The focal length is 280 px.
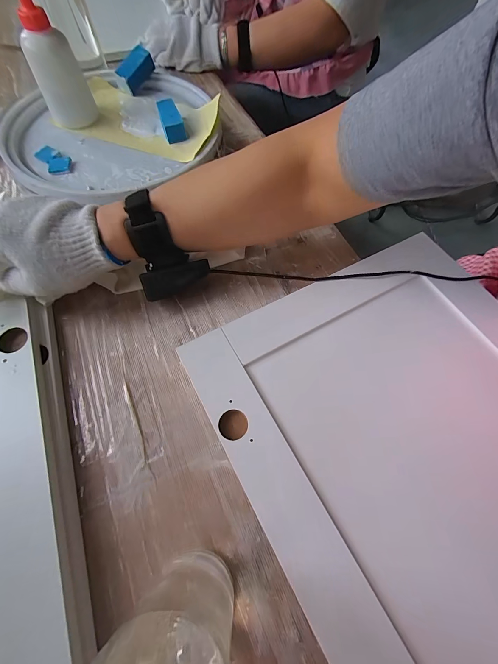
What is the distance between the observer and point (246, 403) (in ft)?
0.848

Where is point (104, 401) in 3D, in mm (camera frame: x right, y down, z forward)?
(-136, 66, 266)

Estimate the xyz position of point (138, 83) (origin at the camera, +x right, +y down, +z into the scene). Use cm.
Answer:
(-17.5, -39.2, 44.5)

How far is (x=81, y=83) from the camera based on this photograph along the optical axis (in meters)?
0.376

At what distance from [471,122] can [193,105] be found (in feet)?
1.434

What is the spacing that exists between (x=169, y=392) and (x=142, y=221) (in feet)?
0.518

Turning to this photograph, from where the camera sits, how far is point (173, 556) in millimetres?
216

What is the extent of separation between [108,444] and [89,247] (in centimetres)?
17.5

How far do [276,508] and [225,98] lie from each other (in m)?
0.603

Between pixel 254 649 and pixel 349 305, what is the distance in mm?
292

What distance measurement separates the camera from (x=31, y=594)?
21.25 inches

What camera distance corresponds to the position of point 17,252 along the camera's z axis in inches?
9.20

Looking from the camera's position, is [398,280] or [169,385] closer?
[169,385]

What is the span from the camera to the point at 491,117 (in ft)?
0.504

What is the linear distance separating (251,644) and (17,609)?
607mm

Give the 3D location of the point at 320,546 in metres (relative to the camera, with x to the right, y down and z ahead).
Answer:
(0.053, 0.159, 0.209)

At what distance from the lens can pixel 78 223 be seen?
24.7cm

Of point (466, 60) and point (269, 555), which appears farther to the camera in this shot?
point (269, 555)

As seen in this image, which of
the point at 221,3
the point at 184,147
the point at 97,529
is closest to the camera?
the point at 97,529

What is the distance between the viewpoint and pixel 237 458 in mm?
234

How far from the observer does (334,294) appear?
31.3 centimetres

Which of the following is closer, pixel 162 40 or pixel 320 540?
pixel 320 540

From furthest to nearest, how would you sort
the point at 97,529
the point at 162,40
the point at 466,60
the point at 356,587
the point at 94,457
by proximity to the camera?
the point at 162,40
the point at 94,457
the point at 97,529
the point at 356,587
the point at 466,60
